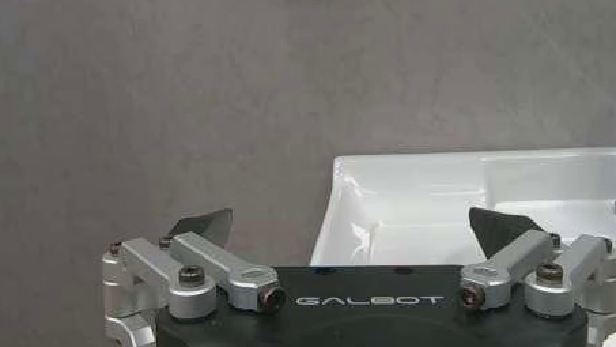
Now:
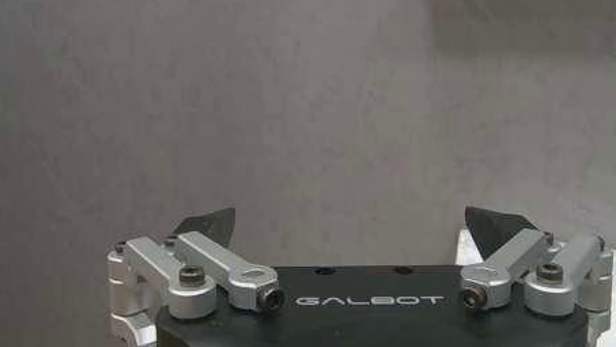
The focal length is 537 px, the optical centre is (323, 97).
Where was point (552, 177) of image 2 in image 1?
[409, 96]
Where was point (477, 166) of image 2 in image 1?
[342, 96]
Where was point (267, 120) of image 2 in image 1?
[133, 80]
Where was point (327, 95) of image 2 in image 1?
[190, 48]
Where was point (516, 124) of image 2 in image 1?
[371, 51]
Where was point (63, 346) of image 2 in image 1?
out of view
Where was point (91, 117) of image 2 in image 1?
out of view
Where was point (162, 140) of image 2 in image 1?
[25, 117]
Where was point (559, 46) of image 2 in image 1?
out of view
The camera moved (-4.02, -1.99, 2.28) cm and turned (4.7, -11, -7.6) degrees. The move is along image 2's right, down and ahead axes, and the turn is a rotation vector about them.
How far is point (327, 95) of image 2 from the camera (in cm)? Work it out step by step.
Match in image 1: (190, 48)
Lens distortion: small
With the camera's turn undone = (190, 48) rotated by (-4.7, 11, 7.6) degrees = (300, 83)
Parallax in x = 300 - 327 = -27 px
Pixels from centre = 300 - 323 = -23 px
Depth = (focal length * move right - pixels from centre * move ahead) / parallax = (537 * (-4.02) - (-23) * 2.28) / (-27) = (-2158.74 - (-52.44)) / (-27) = -2106.3 / (-27) = 78.0 cm
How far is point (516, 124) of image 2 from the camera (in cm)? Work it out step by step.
Match in image 1: (371, 51)
Lens distortion: small
With the camera's turn undone = (371, 51) rotated by (-4.7, 11, 7.6) degrees = (480, 108)
Parallax in x = 480 - 516 = -36 px
Pixels from centre = 480 - 323 = 157 px
Depth = (focal length * move right - pixels from centre * move ahead) / parallax = (537 * (-4.02) - 157 * 2.28) / (-36) = (-2158.74 - 357.96) / (-36) = -2516.7 / (-36) = 69.9 cm
